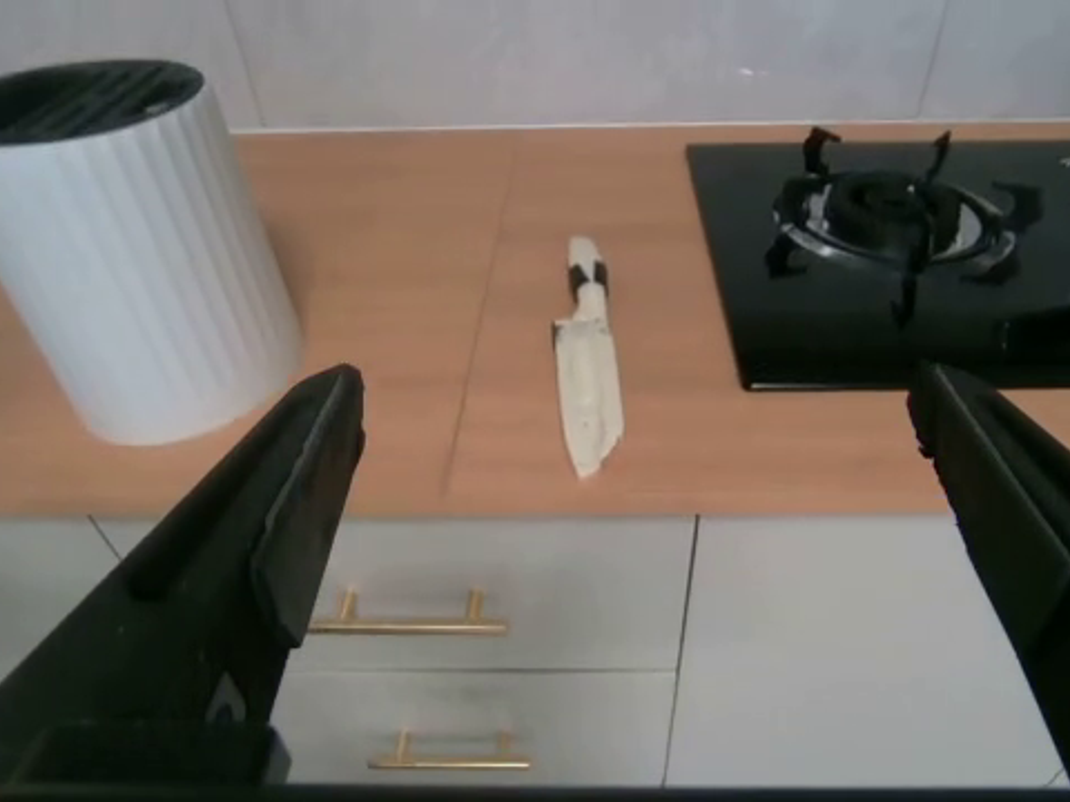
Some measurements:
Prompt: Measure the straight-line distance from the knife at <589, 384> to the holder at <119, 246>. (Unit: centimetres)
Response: ~28.1cm.

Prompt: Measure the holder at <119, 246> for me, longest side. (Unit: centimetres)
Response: ~23.9cm.

